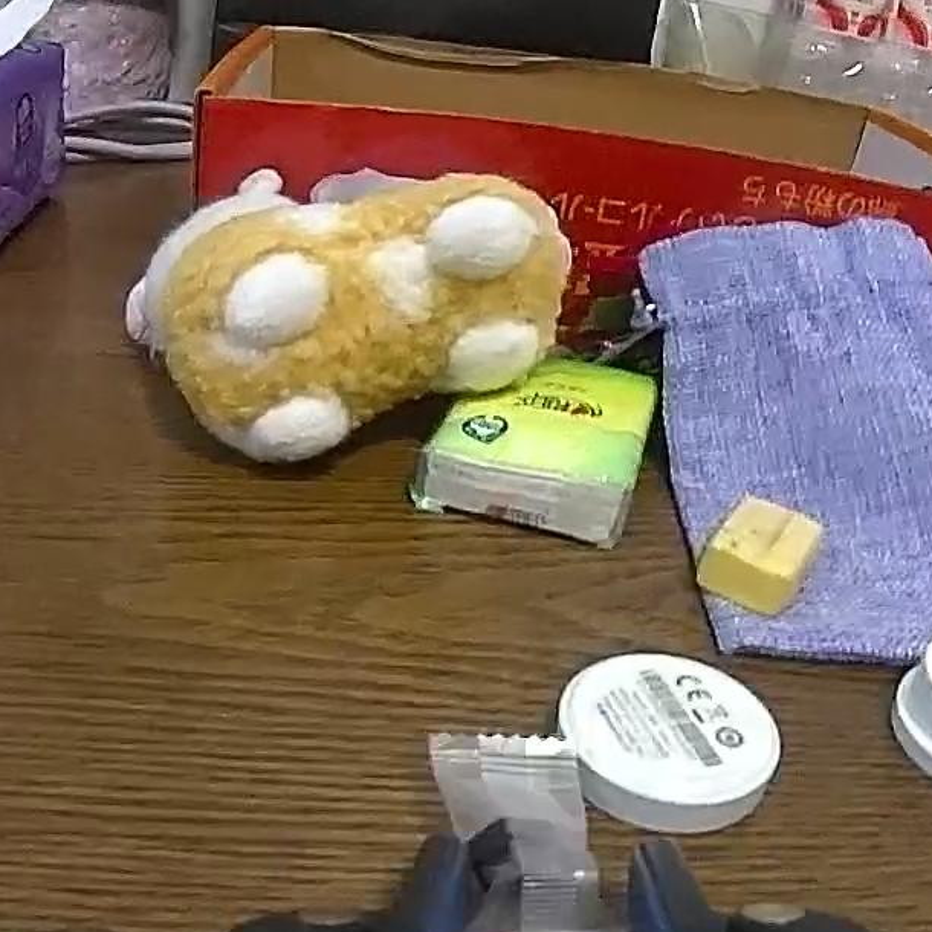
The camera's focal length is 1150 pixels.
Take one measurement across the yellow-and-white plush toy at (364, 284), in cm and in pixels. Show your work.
Real span ≈ 10.3 cm
Opposite edges: (160, 361), (554, 214)
Span in pixels = √((554 - 160)² + (361 - 214)²) = 421 px
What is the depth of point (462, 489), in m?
0.270
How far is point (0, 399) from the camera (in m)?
0.294
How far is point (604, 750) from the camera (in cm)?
19.7
